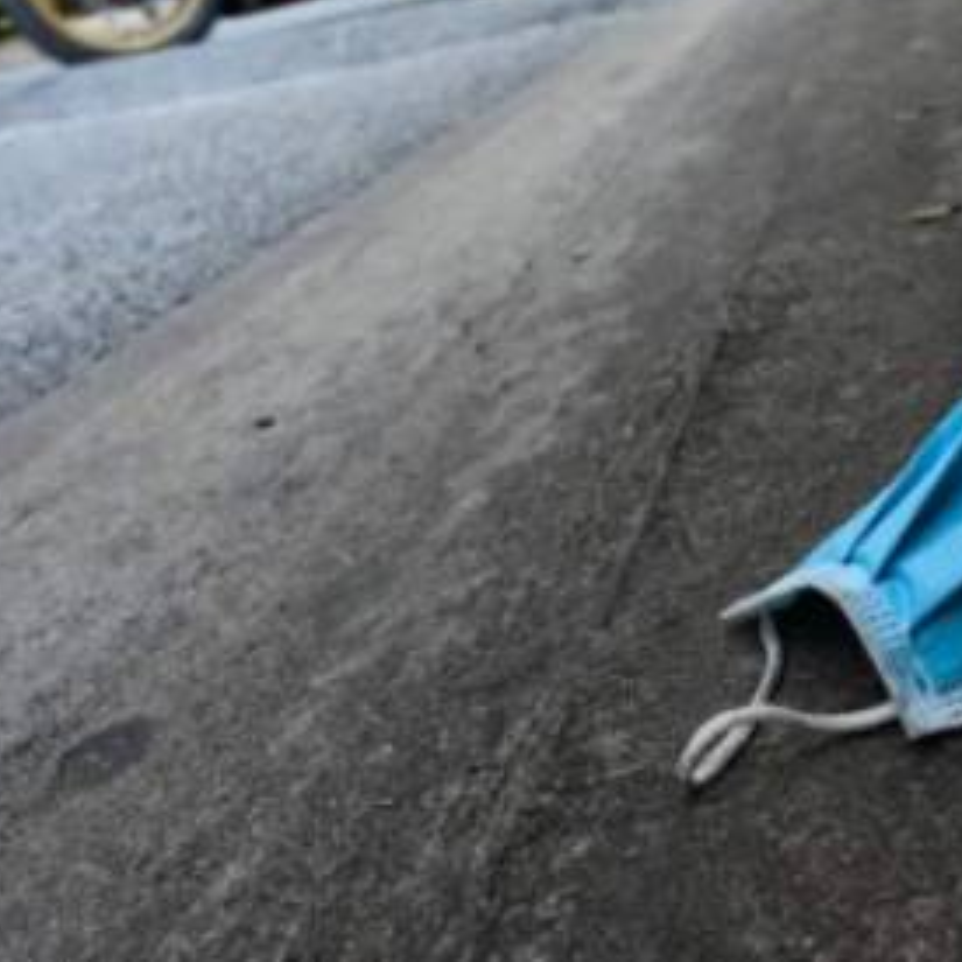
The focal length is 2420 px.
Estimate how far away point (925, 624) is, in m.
0.577
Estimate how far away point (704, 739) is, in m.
0.578
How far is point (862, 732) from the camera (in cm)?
57.5
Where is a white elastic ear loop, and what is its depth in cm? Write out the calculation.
Position in the image: (757, 711)
Opposite edges: (676, 764), (897, 701)
Apparent size = √((897 − 676)² + (764 − 701)²) = 230 px
Actual size ≈ 5.5 cm
Distance = focal length × actual size ÷ apparent size = 2420 × 5.5 ÷ 230 = 57.9 cm
